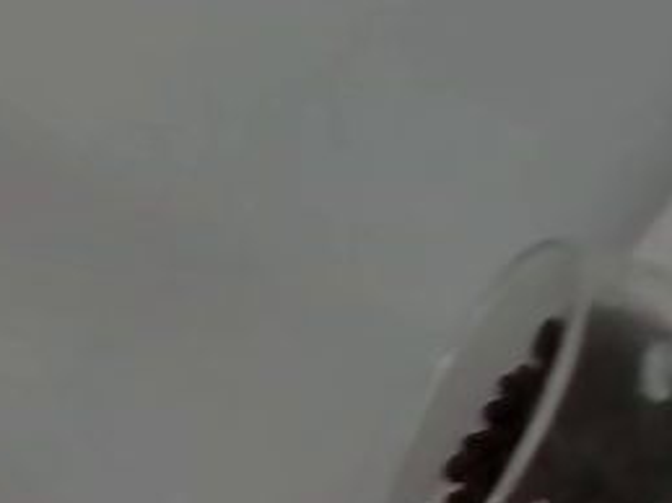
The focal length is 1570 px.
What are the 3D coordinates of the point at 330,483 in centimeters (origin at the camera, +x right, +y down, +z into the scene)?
(-0.2, 8.8, 59.2)

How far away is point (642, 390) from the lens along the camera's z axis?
31.4 centimetres

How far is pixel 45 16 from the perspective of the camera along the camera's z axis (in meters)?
0.514

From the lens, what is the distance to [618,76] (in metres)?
0.518

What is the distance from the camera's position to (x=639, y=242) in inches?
20.80

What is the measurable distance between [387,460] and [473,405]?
0.223m

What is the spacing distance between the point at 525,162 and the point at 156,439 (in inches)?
6.84

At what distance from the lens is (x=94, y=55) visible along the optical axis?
519 mm

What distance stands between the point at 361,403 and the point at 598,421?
0.273 metres

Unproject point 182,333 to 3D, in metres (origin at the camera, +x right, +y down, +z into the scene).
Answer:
(-0.055, 0.029, 0.563)

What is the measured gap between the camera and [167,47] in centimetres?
51.7

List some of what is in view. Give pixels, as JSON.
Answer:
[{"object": "coffee beans", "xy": [502, 447]}]

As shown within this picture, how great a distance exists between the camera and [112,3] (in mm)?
511

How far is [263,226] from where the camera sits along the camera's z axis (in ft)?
1.784

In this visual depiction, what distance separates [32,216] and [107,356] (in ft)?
0.197
